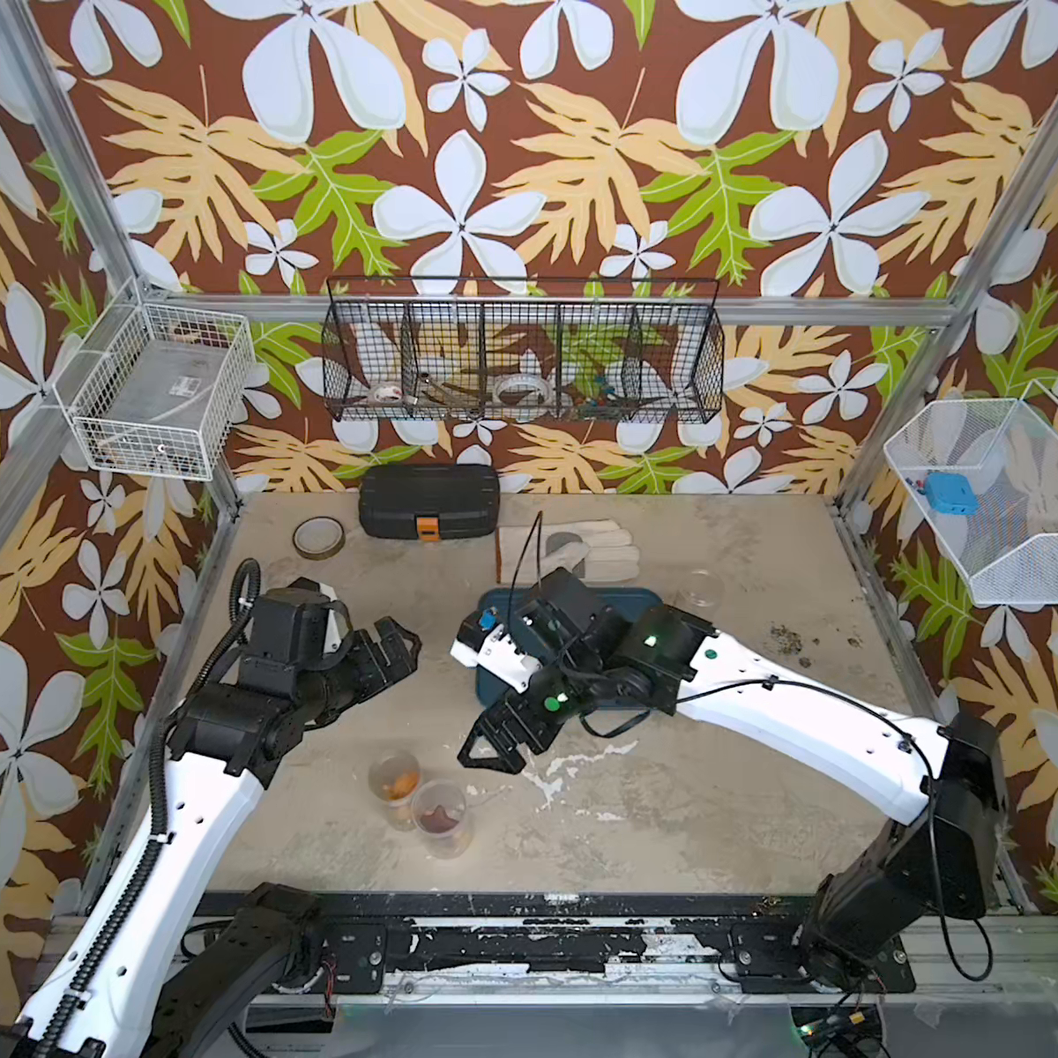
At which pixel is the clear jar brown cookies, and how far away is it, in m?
(443, 818), 0.794 m
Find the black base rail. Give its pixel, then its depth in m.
(730, 942), 0.770 m
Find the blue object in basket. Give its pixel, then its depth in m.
(950, 494), 0.877 m
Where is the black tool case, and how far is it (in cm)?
(435, 502), 115.1 cm
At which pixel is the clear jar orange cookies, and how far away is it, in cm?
(396, 780), 82.5 cm
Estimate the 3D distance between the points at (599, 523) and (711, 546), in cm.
20.7
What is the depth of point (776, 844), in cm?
84.7
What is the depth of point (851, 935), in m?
0.616
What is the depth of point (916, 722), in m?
0.463
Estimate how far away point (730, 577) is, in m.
1.130
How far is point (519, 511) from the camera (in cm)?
122.5
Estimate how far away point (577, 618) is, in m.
0.567
